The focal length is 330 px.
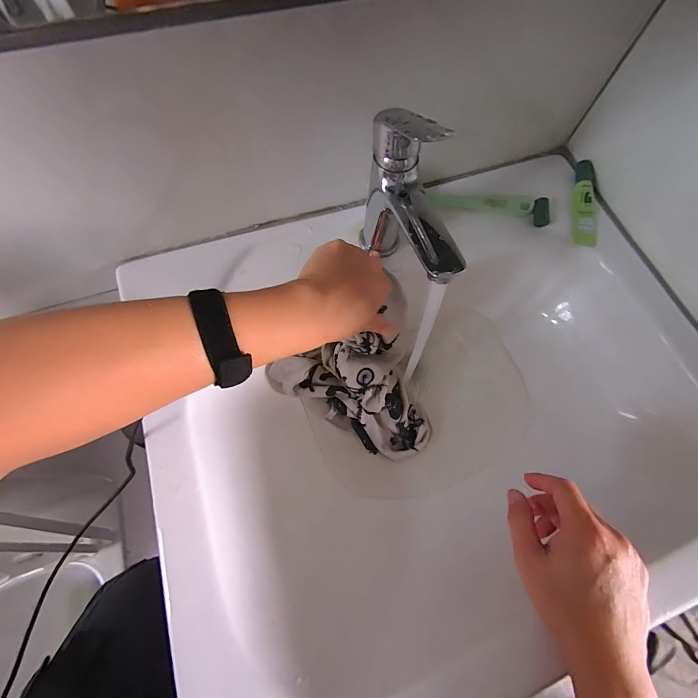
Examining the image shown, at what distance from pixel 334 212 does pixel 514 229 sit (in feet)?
0.786

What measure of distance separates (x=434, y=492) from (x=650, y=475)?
0.750 ft

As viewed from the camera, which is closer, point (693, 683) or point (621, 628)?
point (621, 628)

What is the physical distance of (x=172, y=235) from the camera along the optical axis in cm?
36.6

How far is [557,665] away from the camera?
0.254 metres

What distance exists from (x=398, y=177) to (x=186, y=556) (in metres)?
0.377

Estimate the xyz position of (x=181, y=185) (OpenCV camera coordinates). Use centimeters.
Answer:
(-17.0, -16.5, 33.4)

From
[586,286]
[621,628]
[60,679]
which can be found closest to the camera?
[621,628]

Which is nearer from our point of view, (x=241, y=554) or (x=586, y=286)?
(x=241, y=554)

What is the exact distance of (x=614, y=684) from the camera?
0.720 feet

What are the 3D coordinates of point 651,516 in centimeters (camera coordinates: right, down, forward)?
(30.7, 17.0, 33.5)

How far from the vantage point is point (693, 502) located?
31.9 centimetres

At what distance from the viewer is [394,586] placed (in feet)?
1.108

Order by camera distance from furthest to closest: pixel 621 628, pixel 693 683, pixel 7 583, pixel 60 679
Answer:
pixel 693 683, pixel 7 583, pixel 60 679, pixel 621 628

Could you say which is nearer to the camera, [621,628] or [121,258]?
[621,628]

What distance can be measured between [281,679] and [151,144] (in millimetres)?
459

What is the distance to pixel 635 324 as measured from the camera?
1.293ft

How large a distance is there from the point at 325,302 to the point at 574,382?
0.372 meters

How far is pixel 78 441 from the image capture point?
197mm

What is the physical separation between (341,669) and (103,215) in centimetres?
46.0

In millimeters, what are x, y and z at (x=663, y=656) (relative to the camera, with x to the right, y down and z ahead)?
(843, 824, 886)

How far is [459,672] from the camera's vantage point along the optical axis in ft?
0.862

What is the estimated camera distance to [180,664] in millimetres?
253
